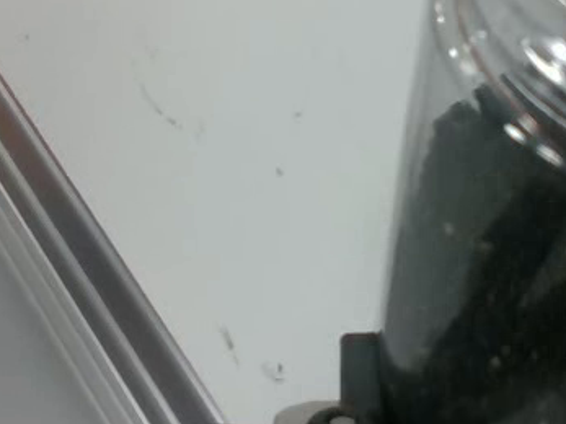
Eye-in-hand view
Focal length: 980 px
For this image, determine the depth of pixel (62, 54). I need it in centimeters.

Approximately 55.2 centimeters.

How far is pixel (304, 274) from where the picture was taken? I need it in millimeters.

Approximately 422 millimeters.

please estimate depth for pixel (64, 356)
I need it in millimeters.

Approximately 694 millimeters.

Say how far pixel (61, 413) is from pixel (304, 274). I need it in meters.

Approximately 0.325 meters.

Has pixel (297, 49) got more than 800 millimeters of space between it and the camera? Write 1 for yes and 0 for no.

0

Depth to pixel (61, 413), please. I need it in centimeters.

Approximately 68.4 centimeters.

